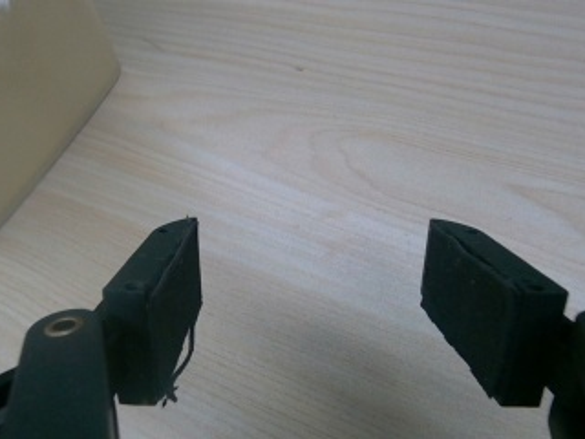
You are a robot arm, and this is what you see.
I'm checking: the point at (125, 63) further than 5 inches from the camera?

Yes

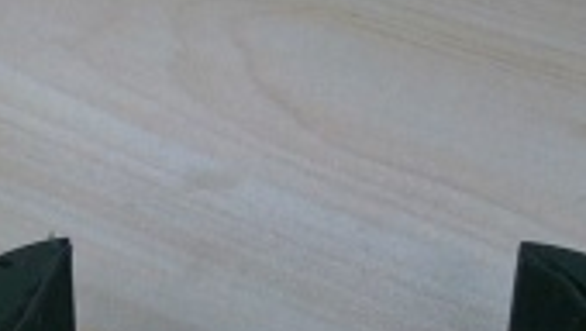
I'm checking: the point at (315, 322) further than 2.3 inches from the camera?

Yes

